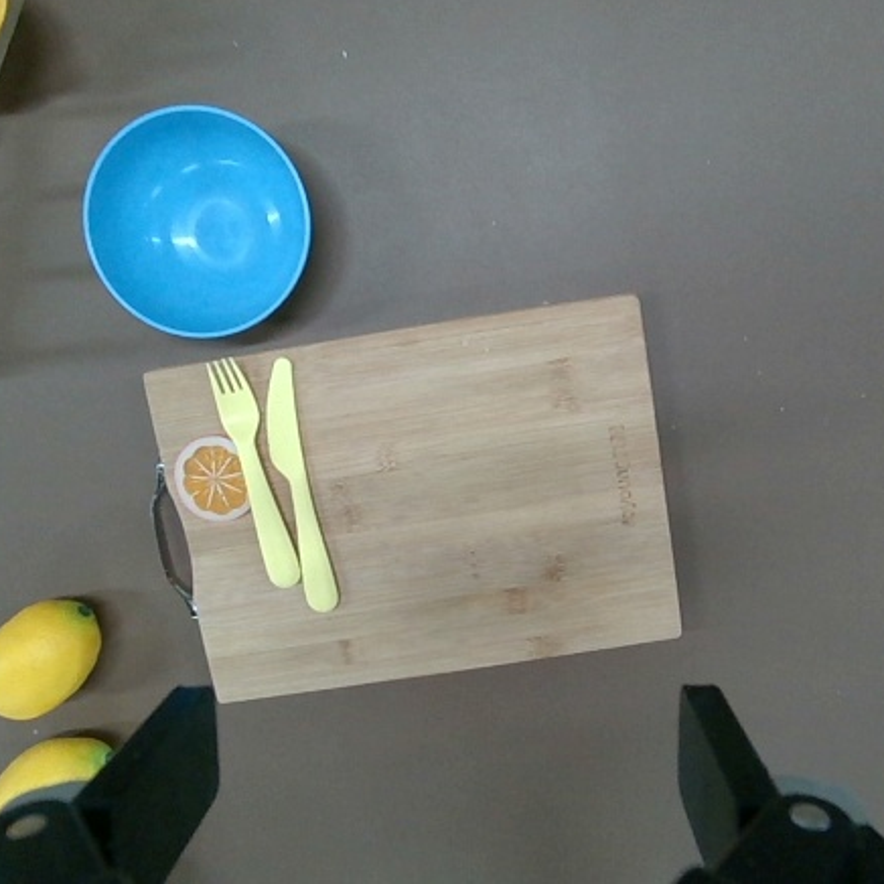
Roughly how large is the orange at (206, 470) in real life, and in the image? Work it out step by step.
Physical span ≈ 5.6 cm
Edge pixels: (199, 438), (218, 519)
Span in pixels = √((218 − 199)² + (519 − 438)²) = 83 px
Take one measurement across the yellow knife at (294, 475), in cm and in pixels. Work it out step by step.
Physical span ≈ 16.7 cm
Edge pixels: (272, 367), (322, 611)
Span in pixels = √((322 − 272)² + (611 − 367)²) = 249 px
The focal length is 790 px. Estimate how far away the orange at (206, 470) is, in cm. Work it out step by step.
Depth = focal length × physical span ÷ span in pixels = 790 × 5.6 ÷ 83 = 53.3 cm
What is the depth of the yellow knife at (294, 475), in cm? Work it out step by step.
Depth = focal length × physical span ÷ span in pixels = 790 × 16.7 ÷ 249 = 53.0 cm
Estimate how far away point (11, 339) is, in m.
0.523
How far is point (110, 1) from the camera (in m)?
0.495
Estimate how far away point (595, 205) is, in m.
0.514
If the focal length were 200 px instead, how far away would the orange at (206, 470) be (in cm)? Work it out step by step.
Depth = focal length × physical span ÷ span in pixels = 200 × 5.6 ÷ 83 = 13.5 cm
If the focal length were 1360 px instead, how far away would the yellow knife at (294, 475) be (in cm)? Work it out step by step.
Depth = focal length × physical span ÷ span in pixels = 1360 × 16.7 ÷ 249 = 91.2 cm
